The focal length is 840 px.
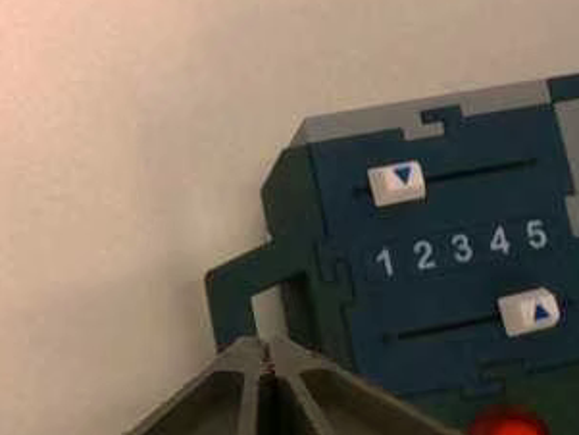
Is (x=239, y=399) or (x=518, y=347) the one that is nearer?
(x=239, y=399)

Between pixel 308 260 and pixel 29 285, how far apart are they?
143mm

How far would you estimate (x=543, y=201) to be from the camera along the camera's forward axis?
0.327 metres

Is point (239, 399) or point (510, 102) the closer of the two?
point (239, 399)

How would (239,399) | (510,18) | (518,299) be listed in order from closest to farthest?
1. (239,399)
2. (518,299)
3. (510,18)

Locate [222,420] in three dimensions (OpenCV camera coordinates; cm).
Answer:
(-0.9, 2.5, 10.4)

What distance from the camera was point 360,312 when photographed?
30.7 centimetres

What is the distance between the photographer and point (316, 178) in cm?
31.4

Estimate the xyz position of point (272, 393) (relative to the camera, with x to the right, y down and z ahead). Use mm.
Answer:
(-3, 26, 125)

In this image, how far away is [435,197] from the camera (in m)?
0.320

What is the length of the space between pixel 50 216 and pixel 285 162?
0.119 meters

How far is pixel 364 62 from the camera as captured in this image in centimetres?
41.8

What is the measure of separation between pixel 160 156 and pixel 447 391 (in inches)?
6.83

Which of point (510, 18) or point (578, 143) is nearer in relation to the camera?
point (578, 143)

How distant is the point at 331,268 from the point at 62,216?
0.471 ft

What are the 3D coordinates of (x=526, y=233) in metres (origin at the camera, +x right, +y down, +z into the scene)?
(0.088, 0.006, 0.323)

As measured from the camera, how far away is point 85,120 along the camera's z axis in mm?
392

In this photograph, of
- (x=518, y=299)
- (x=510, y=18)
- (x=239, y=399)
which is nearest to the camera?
(x=239, y=399)

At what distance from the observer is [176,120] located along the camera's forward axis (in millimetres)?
399

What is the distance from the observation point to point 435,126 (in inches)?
12.82

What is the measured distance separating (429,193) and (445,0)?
152 millimetres

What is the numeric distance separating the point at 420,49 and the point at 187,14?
11.7 centimetres

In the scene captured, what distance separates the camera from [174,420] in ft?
0.331
